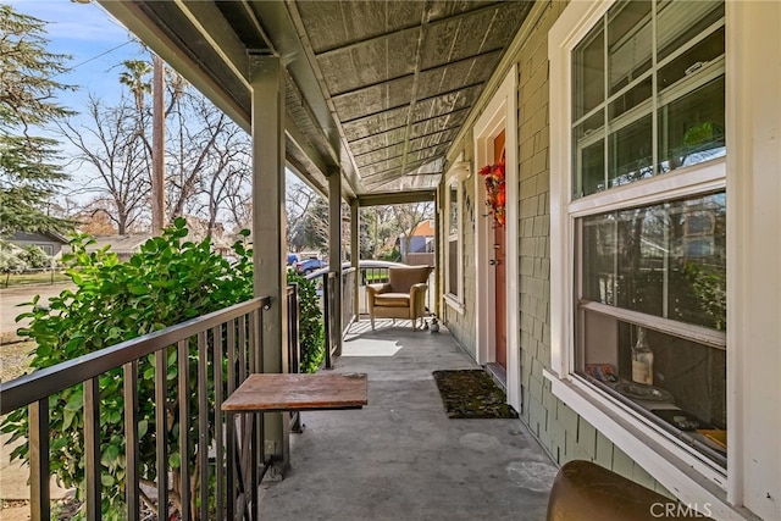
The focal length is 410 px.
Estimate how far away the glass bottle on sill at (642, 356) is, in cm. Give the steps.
Endpoints: (643, 327), (641, 384)
Physical size ≈ 21.0 cm
Size in pixels = sqrt((643 - 641)^2 + (384 - 327)^2) = 57 px
Depth = focal length * physical size / size in pixels = 410 * 21.0 / 57 = 151.1 cm
